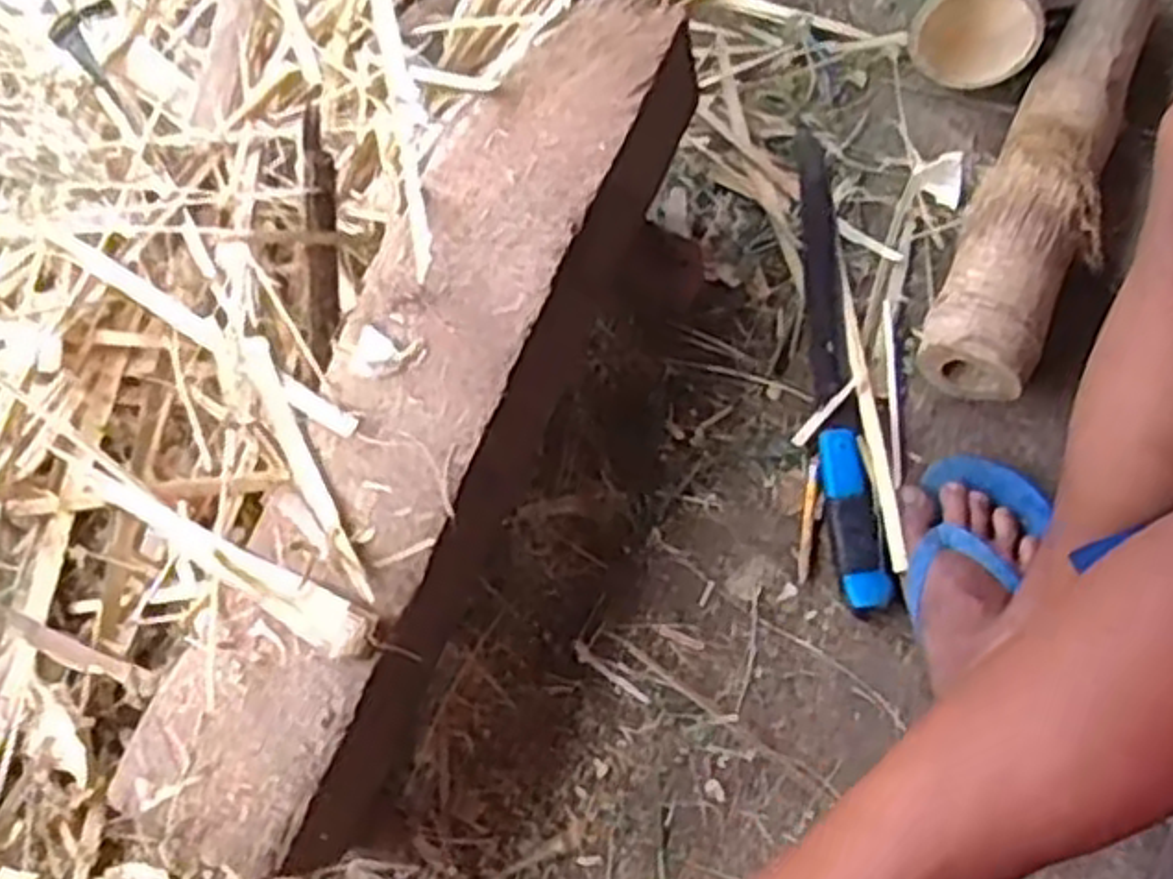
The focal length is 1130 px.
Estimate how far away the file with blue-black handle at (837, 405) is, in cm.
83.4
